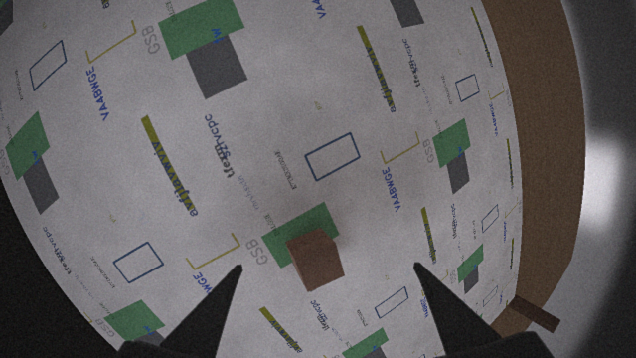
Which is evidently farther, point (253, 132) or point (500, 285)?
point (500, 285)

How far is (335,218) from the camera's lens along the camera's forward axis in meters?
0.20

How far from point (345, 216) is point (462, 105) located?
0.548 feet

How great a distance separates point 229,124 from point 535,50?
8.561 ft

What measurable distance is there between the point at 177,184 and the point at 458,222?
276 millimetres

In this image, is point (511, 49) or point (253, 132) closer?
point (253, 132)

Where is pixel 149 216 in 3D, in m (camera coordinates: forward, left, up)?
(0.149, 0.118, -0.026)

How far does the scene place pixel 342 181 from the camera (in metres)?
0.19

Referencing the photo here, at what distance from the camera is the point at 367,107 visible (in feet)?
0.62

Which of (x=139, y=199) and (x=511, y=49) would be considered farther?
(x=511, y=49)

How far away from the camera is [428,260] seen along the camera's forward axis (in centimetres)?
24.7

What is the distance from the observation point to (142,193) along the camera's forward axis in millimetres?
145

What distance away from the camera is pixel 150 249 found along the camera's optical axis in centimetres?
15.3

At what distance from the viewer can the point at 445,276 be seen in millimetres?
265

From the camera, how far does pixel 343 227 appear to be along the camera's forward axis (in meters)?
0.20

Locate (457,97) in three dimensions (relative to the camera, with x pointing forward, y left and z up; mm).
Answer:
(221, -141, 82)

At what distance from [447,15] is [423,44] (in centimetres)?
5.9
